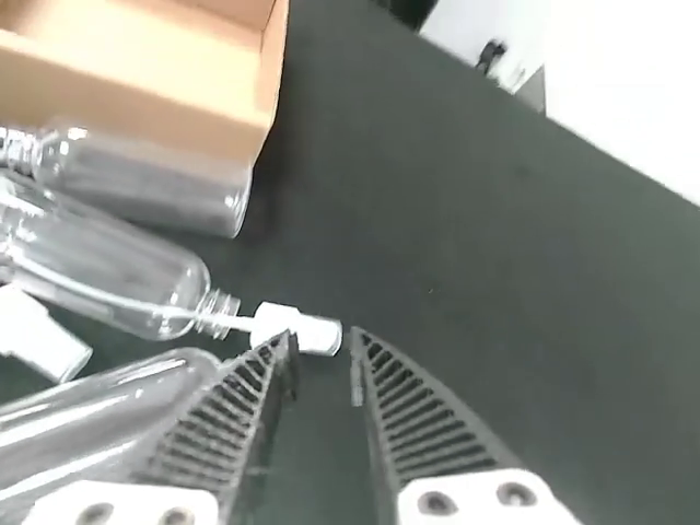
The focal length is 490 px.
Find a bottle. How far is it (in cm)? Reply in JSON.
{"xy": [147, 183], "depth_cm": 24.6}
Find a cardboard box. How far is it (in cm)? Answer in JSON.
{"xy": [171, 73], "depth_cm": 30.5}
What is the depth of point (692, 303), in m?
0.40
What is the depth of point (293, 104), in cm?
33.0
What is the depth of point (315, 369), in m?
0.25
